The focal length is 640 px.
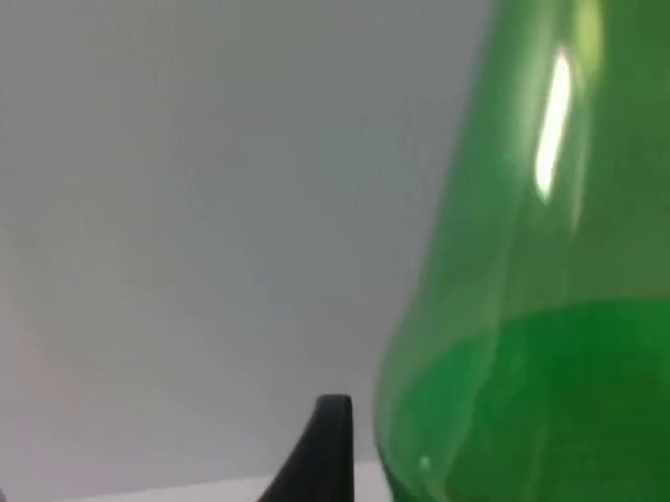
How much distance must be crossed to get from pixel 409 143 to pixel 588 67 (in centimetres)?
6.7

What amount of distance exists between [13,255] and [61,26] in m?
0.089

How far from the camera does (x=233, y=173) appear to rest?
0.769 feet

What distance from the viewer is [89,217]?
0.786ft

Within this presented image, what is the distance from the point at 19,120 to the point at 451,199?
155 millimetres

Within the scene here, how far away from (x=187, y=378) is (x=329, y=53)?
0.147 m

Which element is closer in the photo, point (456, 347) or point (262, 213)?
point (262, 213)

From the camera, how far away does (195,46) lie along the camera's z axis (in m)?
0.214

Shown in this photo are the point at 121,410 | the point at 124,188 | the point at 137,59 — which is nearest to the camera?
the point at 137,59

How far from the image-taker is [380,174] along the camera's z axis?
0.237 metres

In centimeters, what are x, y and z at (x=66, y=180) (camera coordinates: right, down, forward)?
(-9.8, -2.9, 23.2)

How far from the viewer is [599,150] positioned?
0.779ft

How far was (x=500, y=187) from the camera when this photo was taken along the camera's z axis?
0.800 ft

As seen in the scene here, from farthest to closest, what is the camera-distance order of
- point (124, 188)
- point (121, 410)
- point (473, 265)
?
point (121, 410)
point (473, 265)
point (124, 188)

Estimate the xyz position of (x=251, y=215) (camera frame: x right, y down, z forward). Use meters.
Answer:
(-0.033, -0.018, 0.243)

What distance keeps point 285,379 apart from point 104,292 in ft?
0.272

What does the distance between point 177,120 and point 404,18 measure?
0.278 feet

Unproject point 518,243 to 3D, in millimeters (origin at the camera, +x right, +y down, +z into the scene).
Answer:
(71, -8, 254)

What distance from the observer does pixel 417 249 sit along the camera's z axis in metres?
0.253

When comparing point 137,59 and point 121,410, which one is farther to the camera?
point 121,410

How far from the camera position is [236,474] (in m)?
0.303

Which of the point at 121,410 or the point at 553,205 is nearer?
the point at 553,205

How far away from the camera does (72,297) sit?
25.5 centimetres
